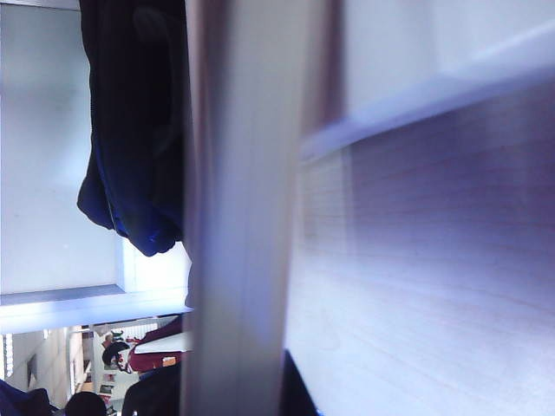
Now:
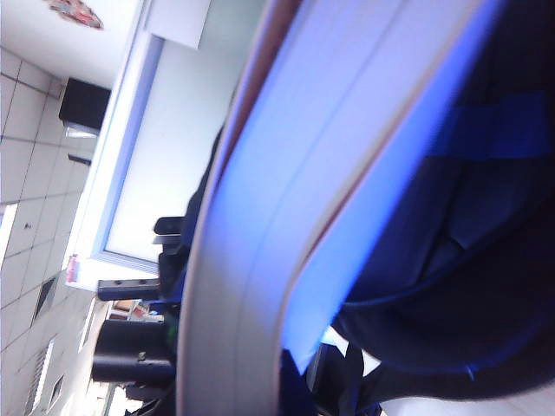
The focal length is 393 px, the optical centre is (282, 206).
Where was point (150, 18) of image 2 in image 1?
out of view
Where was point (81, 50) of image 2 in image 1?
out of view
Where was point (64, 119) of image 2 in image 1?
out of view
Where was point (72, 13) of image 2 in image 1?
out of view
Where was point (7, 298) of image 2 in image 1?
out of view
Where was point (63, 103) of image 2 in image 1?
out of view
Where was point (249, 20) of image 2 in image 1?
[40, 58]
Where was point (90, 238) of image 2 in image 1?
out of view
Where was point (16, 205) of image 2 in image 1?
out of view
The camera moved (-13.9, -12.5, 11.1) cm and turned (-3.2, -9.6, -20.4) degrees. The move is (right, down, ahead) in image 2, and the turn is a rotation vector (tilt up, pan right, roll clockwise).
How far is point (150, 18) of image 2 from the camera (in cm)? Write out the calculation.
Match in image 1: out of view, so can't triangulate
Estimated depth ≈ 59.8 cm
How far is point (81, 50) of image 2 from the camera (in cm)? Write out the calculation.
Match in image 1: out of view, so can't triangulate
Estimated depth ≈ 211.3 cm
